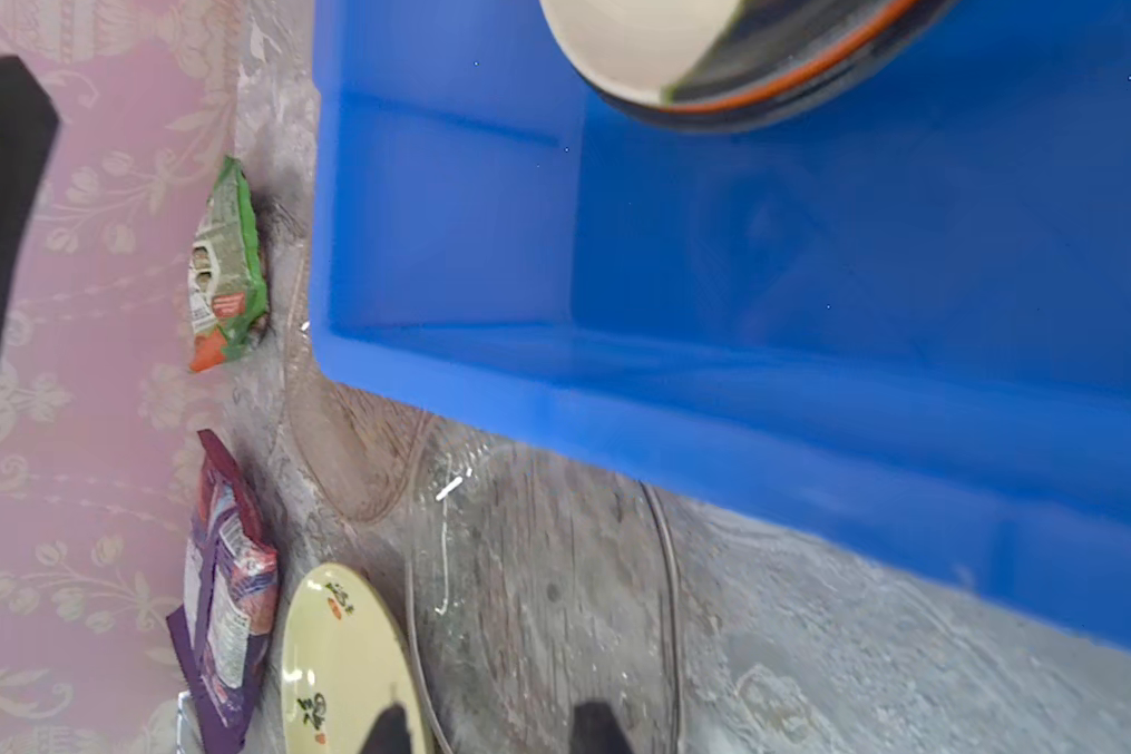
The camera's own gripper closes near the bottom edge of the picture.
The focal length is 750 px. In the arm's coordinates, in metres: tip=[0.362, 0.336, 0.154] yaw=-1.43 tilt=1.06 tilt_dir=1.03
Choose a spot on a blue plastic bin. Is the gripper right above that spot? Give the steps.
Blue plastic bin: pixel (1094, 323)
Going straight down, the gripper lands at: (947, 592)
Gap right in the picture ~ 0.034 m
Gap up in the picture ~ 0.055 m
Picture right, in the arm's axes = (cos(yaw), sin(yaw)) = (cos(-1.43), sin(-1.43)) = (0.140, -0.990)
Picture up, in the arm's axes = (-sin(yaw), cos(yaw)) = (0.990, 0.140)
Move = gap right * picture right + gap up * picture up = 0.034 * (0.140, -0.990) + 0.055 * (0.990, 0.140) = (0.059, -0.026) m
New position = tip + move = (0.362, 0.336) + (0.059, -0.026) = (0.421, 0.310) m
Distance to move = sqrt(0.059**2 + (-0.026)**2) = 0.064 m
Lined up (within 0.02 m)? 0.064 >= 0.02, so no
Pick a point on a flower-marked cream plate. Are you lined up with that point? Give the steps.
Flower-marked cream plate: pixel (343, 653)
Going straight down, the gripper lands at: (947, 592)
Gap right in the picture ~ -0.299 m
Gap up in the picture ~ -0.081 m
Picture right, in the arm's axes = (cos(yaw), sin(yaw)) = (cos(-1.43), sin(-1.43)) = (0.140, -0.990)
Picture up, in the arm's axes = (-sin(yaw), cos(yaw)) = (0.990, 0.140)
Move = gap right * picture right + gap up * picture up = -0.299 * (0.140, -0.990) + (-0.081) * (0.990, 0.140) = (-0.122, 0.285) m
New position = tip + move = (0.362, 0.336) + (-0.122, 0.285) = (0.240, 0.621) m
Distance to move = sqrt((-0.122)**2 + 0.285**2) = 0.310 m
Lined up (within 0.02 m)? 0.310 >= 0.02, so no
